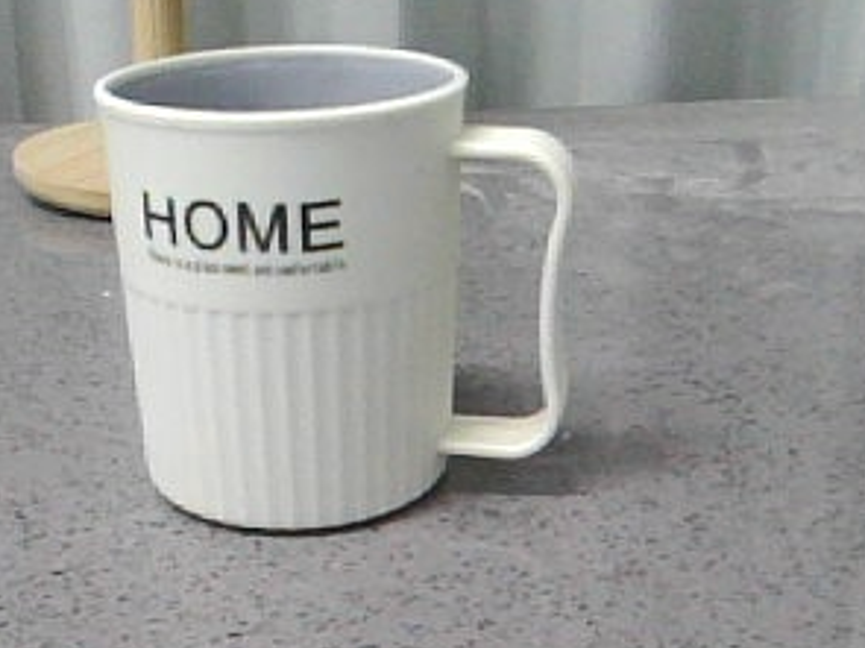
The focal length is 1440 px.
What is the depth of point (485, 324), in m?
0.464
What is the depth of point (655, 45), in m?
0.780
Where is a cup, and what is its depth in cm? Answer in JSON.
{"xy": [294, 285], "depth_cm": 31.0}
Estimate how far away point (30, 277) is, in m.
0.516
